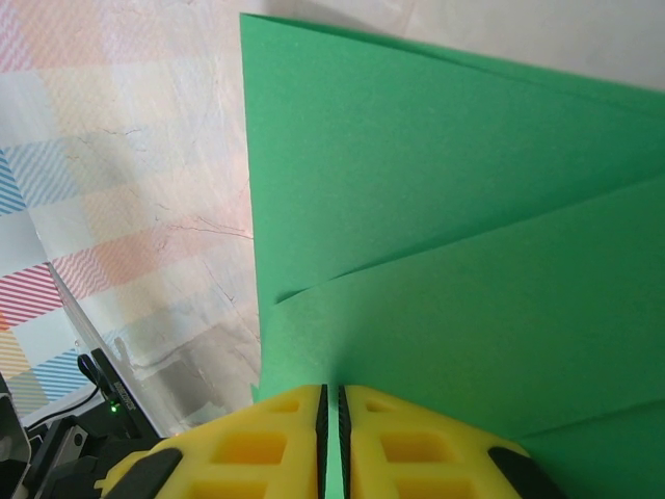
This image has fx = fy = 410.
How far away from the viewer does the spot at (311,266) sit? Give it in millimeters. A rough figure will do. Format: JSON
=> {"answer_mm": 86}
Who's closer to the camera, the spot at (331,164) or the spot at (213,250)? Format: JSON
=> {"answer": "spot at (331,164)"}
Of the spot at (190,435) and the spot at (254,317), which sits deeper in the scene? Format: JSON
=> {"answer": "spot at (254,317)"}
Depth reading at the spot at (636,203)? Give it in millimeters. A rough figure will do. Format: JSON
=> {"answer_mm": 40}
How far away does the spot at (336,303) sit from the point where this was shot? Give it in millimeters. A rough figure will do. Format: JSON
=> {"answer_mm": 83}
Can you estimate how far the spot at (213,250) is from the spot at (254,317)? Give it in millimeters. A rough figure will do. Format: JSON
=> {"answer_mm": 24}
